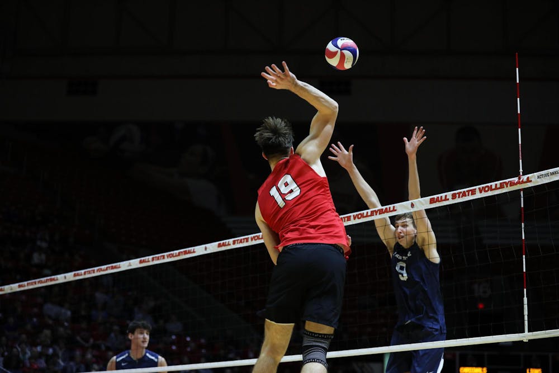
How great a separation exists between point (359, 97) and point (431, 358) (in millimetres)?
32003

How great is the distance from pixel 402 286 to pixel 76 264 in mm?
24483

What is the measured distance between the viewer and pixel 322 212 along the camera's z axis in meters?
9.19

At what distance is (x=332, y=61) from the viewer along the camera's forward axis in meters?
11.5

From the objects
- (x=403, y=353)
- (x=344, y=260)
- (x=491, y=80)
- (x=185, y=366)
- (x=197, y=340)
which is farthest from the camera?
(x=491, y=80)

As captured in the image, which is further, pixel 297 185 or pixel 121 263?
pixel 121 263

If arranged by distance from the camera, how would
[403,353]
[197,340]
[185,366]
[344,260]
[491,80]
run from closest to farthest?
[344,260] < [403,353] < [185,366] < [197,340] < [491,80]

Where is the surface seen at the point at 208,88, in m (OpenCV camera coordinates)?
(-2.22, -3.08, 44.50)

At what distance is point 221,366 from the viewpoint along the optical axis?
14.4m

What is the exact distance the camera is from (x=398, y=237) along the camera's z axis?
12.7 m

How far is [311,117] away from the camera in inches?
1710

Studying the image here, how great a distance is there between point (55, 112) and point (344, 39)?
1373 inches

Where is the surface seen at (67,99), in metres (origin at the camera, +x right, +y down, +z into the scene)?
(-6.83, -2.80, 45.66)

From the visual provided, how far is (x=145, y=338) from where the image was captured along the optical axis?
675 inches

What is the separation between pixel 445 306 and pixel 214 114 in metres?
12.2

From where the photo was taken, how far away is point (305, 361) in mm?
8641

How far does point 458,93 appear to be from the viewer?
42750 mm

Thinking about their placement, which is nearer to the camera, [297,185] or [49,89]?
[297,185]

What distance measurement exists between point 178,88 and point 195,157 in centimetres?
294

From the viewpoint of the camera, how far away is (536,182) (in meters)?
11.7

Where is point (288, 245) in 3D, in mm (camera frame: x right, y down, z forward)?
(55, 374, 9008)

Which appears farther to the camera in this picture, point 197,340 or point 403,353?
point 197,340

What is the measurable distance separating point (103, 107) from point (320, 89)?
24.1ft
